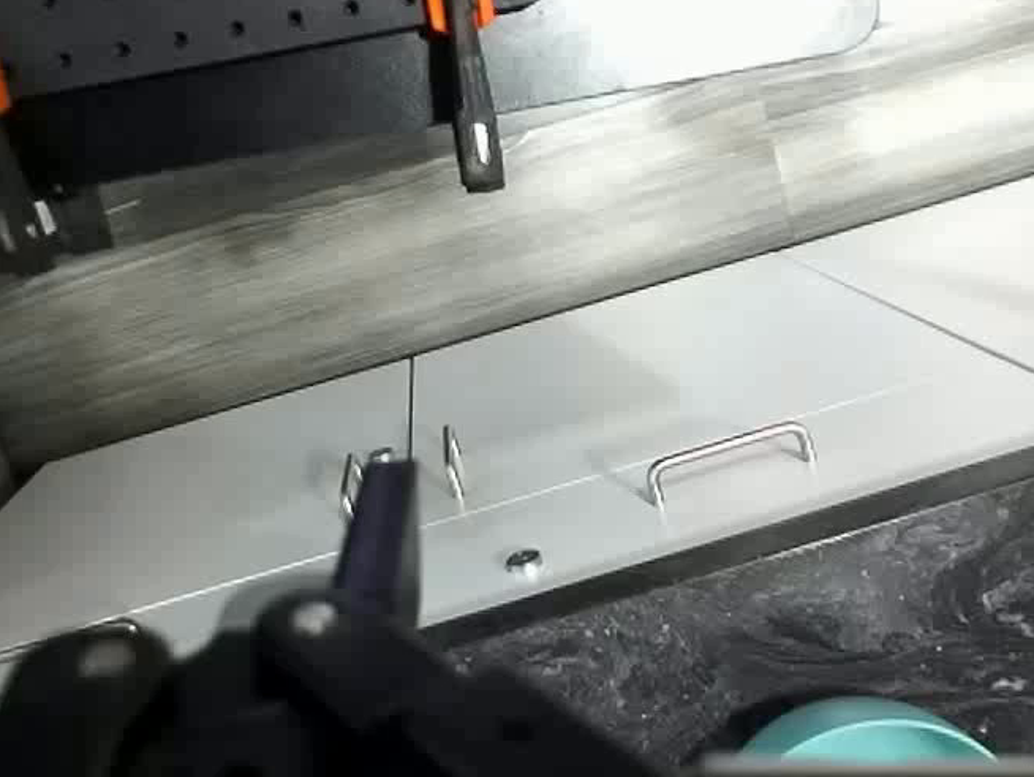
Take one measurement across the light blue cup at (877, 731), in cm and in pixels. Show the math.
True size ≈ 10.1 cm
Edges: (759, 731), (962, 731)
Size in the image = 962 - 759 = 203 px
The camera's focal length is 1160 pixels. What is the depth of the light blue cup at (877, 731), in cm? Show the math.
Distance = focal length * true size / size in the image = 1160 * 10.1 / 203 = 57.7 cm
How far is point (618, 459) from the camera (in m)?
0.828
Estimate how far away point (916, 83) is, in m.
1.403
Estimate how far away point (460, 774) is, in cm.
8.6
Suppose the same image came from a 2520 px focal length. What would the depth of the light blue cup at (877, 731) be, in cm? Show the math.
Distance = focal length * true size / size in the image = 2520 * 10.1 / 203 = 125.4 cm
